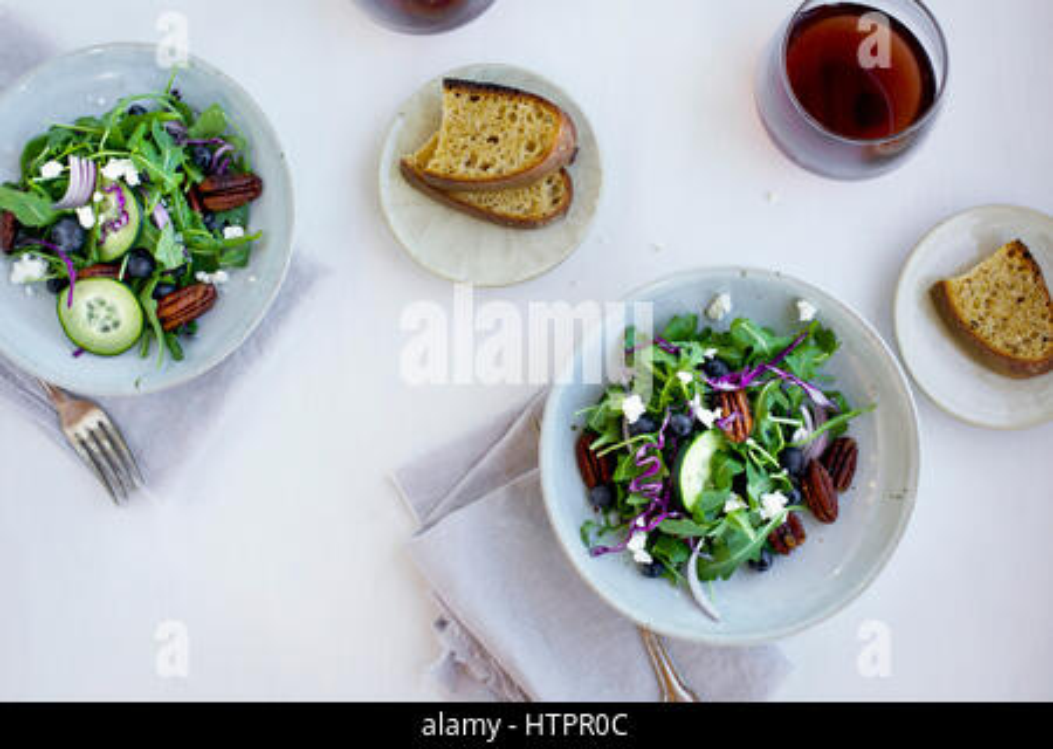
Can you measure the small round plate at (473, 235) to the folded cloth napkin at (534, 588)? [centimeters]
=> 20.6cm
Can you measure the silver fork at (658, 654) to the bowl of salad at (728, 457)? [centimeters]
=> 13.0cm
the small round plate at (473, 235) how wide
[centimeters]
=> 12.7cm
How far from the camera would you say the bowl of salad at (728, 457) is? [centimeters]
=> 79.8cm
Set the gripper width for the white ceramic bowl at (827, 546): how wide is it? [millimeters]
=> 205mm
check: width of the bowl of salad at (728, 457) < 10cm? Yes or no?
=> no
